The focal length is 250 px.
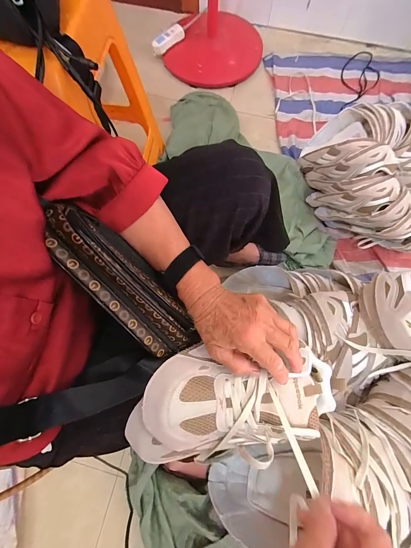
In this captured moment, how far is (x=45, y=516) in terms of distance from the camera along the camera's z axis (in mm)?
614

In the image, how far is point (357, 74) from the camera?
3.593 feet

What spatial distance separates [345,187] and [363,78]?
2.453ft

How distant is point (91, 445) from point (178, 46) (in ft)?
5.121

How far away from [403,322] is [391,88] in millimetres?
1171

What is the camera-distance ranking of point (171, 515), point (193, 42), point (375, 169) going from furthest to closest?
point (193, 42)
point (375, 169)
point (171, 515)

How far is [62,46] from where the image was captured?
397 mm

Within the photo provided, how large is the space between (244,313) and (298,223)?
0.567 m

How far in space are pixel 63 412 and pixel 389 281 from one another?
479mm

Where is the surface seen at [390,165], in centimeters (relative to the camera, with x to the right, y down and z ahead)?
(48.5, -28.4, 66.5)

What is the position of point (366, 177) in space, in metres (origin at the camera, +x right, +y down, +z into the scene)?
(0.426, -0.257, 0.675)

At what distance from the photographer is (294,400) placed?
302 mm

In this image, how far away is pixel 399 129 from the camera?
0.772 m

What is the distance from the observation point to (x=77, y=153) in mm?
264

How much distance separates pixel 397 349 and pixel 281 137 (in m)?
0.887

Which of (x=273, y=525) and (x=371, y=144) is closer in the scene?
(x=273, y=525)

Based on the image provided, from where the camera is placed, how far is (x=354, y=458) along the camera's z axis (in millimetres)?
318

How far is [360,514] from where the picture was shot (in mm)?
223

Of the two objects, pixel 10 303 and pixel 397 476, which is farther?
pixel 397 476

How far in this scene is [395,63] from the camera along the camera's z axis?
108.6cm

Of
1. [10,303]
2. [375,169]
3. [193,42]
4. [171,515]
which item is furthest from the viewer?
[193,42]

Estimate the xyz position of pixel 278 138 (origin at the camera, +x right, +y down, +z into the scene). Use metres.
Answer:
(0.283, -0.525, 0.982)
